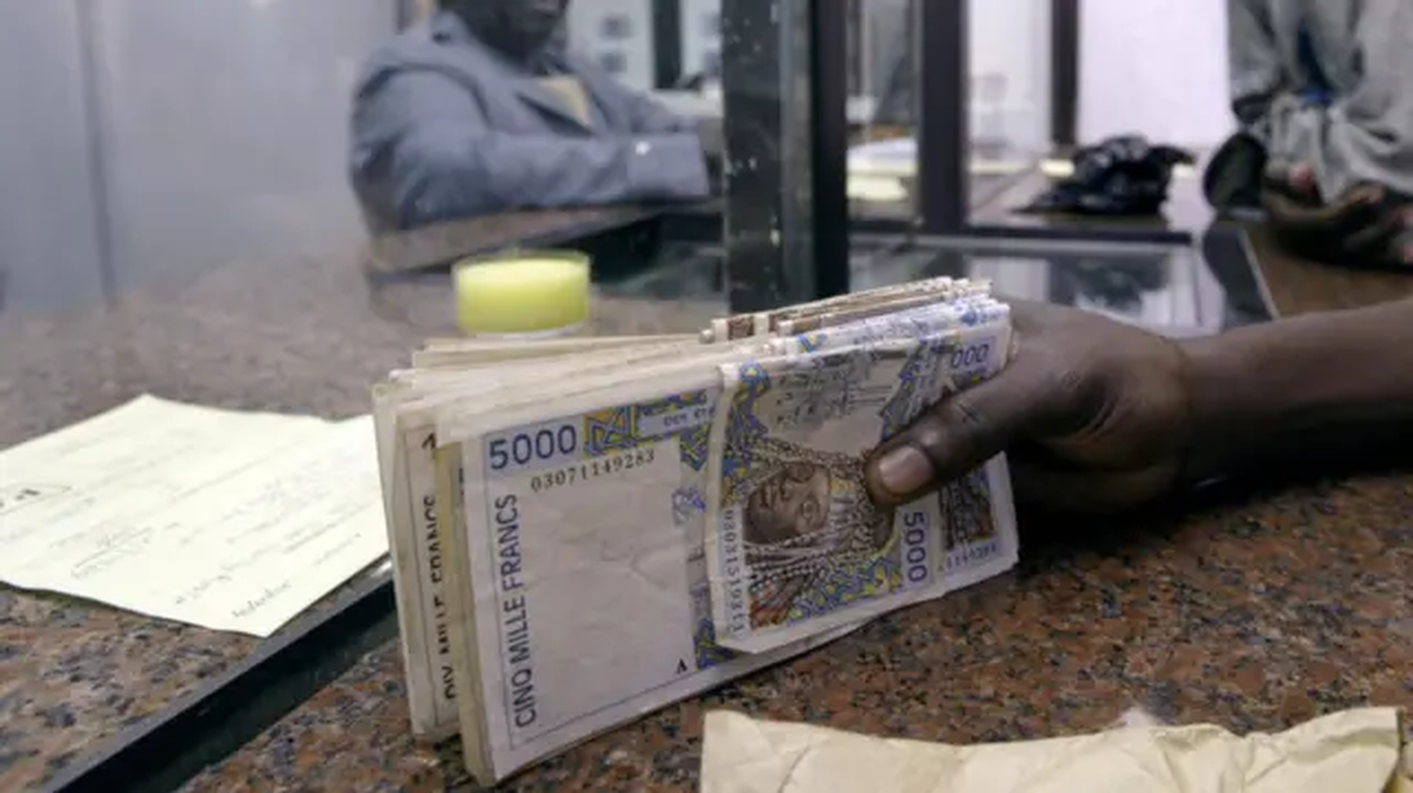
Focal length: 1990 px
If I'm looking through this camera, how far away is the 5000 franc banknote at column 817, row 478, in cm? 51.0
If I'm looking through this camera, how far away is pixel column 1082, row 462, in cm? 57.1
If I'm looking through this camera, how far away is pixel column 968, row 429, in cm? 52.1
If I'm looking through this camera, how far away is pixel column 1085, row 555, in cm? 57.3
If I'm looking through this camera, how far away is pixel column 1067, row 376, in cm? 54.2
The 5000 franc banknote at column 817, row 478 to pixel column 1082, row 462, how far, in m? 0.100
